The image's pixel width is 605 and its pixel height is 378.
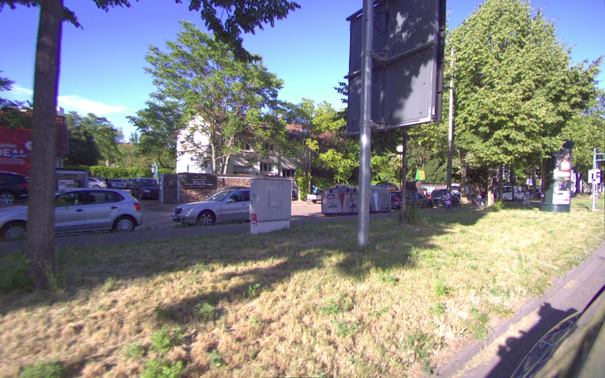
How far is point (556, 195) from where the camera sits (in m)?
19.8

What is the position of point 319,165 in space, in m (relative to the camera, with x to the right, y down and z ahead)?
(2.07, -1.91, 30.91)

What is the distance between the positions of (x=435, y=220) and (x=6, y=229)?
1265cm

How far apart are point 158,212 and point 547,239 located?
678 inches

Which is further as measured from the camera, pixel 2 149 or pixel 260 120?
pixel 260 120

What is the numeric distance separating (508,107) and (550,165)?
9.69m

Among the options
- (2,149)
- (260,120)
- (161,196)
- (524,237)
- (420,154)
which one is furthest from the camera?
(420,154)

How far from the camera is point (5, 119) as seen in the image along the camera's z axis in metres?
19.7

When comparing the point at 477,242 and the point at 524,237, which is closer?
the point at 477,242

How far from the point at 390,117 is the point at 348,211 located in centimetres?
944

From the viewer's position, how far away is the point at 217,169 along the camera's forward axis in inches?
1224

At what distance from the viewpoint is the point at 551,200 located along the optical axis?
65.7 ft

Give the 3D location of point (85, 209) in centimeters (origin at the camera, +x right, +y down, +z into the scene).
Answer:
(-608, 67, 892)

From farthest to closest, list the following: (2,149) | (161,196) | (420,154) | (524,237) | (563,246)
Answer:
(420,154) > (161,196) > (2,149) > (524,237) > (563,246)

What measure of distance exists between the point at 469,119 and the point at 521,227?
9.33 meters

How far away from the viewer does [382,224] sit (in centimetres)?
956

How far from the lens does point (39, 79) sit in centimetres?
368

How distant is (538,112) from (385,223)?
31.2 ft

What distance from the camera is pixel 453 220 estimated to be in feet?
37.8

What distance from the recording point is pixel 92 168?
182 feet

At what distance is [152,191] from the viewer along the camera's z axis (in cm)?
2490

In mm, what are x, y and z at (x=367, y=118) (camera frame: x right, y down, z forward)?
(1364, -1273, 6216)

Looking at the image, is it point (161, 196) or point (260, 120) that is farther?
point (260, 120)
